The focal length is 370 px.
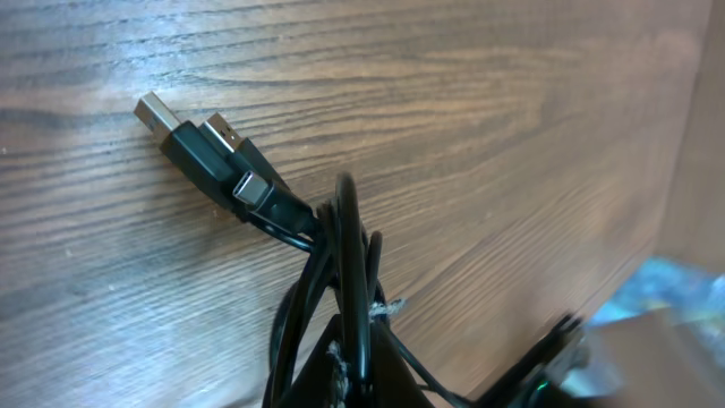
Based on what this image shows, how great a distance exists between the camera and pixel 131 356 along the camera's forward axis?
0.564ft

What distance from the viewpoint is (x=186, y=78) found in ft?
0.520

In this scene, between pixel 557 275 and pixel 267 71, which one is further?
pixel 557 275

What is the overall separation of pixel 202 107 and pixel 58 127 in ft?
0.173

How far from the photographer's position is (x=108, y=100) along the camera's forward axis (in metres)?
0.143

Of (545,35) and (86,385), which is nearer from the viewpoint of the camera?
(86,385)

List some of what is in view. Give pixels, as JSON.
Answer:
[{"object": "cables", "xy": [346, 228]}]

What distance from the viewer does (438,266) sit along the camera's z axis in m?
0.308

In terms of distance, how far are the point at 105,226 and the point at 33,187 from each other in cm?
2.8

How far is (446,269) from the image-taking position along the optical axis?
0.316m

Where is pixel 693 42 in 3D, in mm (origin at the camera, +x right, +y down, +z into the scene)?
(540, -265, 597)

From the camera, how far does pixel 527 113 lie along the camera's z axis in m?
0.337

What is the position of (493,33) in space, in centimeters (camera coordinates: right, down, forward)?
(9.9, -13.1, 27.9)

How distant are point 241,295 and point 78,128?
108 mm

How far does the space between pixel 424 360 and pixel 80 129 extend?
0.986 ft

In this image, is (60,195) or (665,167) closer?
(60,195)

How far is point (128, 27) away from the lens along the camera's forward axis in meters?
0.142

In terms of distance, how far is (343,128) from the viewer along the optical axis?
215mm
